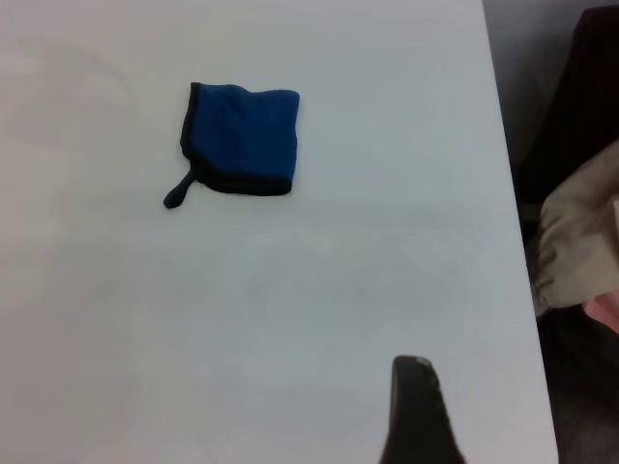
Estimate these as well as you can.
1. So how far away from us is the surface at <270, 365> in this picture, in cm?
Approximately 46.7cm.
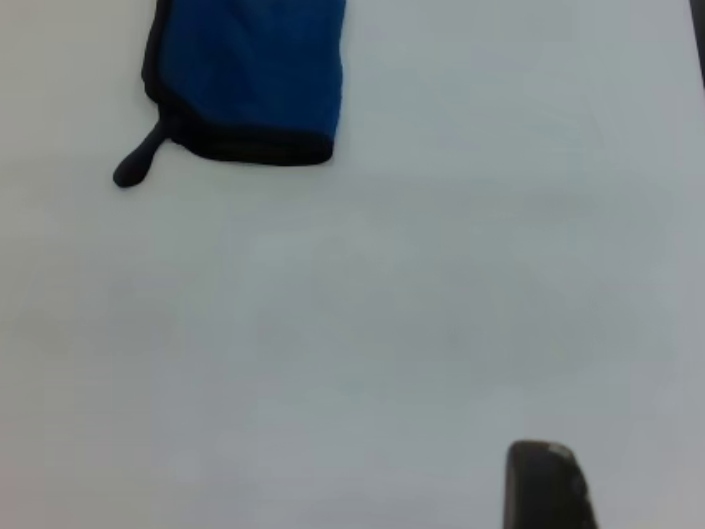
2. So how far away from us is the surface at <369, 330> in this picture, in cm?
Approximately 49.9cm.
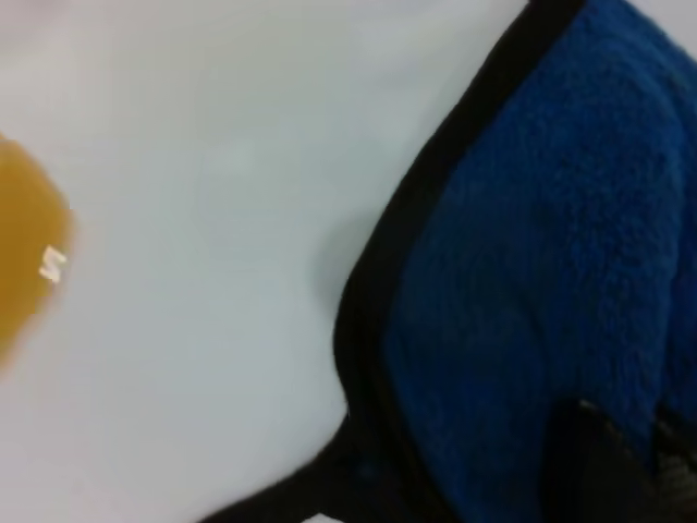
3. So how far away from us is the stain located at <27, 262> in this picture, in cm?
Approximately 13.1cm.
